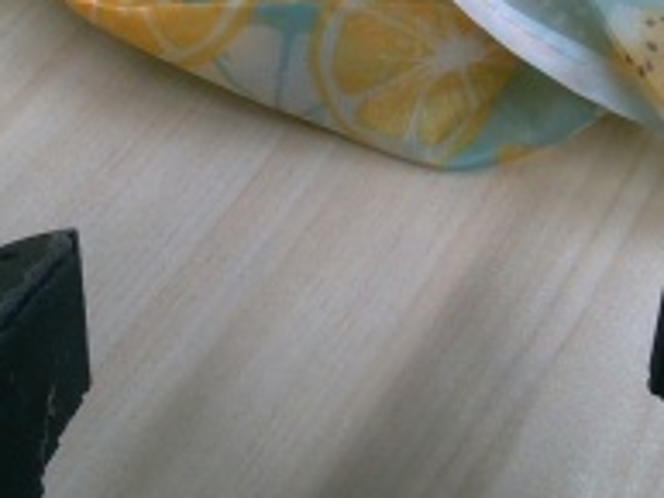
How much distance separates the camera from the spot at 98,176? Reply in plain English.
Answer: Measured from the camera, the spot at 98,176 is 14.1 cm away.
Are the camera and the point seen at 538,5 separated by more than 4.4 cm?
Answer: yep
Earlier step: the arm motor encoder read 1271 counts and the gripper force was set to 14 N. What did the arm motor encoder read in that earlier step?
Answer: The arm motor encoder read 1271 counts.
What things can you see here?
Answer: I can see a citrus-printed item, part of another item with a pale rim at the top right, a light wood-grain surface and two dark gripper parts.
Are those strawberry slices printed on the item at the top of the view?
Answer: No, they look like citrus slices.
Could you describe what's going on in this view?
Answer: The camera looks down at a pale wood-grain surface that is mostly bare. A colourful item with a fruit print sits along the top edge, partly out of view. Dark gripper parts show at the left and right edges.
